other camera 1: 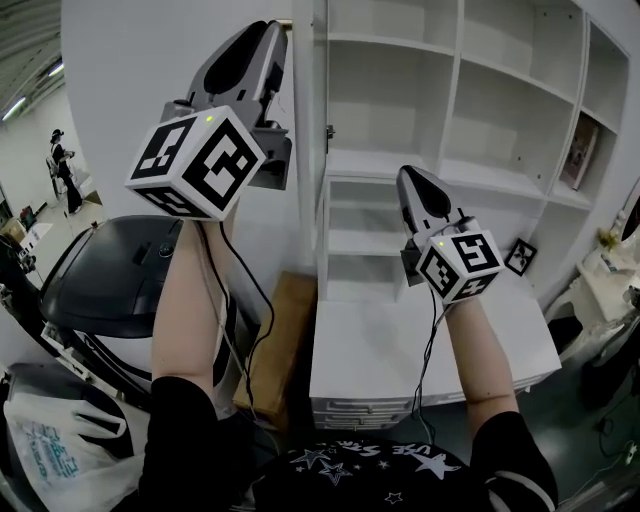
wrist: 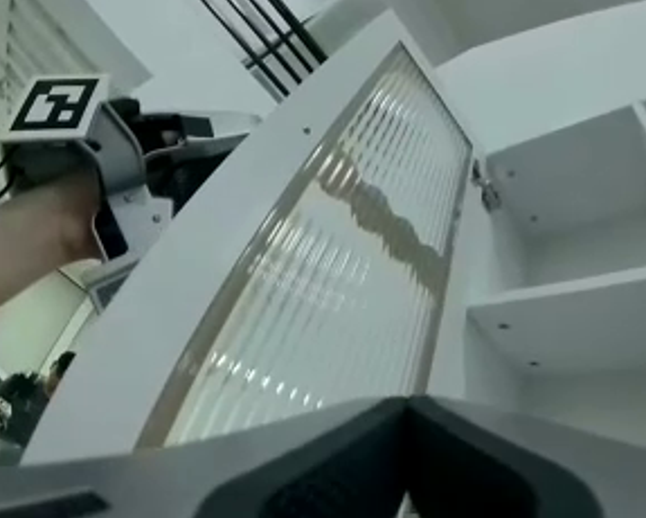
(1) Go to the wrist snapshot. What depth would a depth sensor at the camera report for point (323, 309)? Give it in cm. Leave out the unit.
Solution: 25.5
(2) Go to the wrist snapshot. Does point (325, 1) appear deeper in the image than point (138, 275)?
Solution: yes
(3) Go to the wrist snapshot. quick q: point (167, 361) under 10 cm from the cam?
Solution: no
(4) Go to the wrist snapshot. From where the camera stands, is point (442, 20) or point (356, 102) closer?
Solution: point (356, 102)
